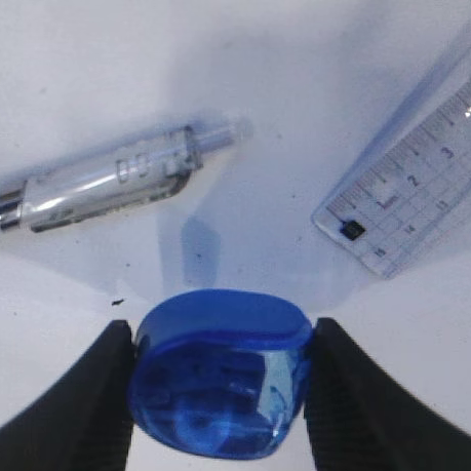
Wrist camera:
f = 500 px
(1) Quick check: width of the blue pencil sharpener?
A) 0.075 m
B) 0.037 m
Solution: B
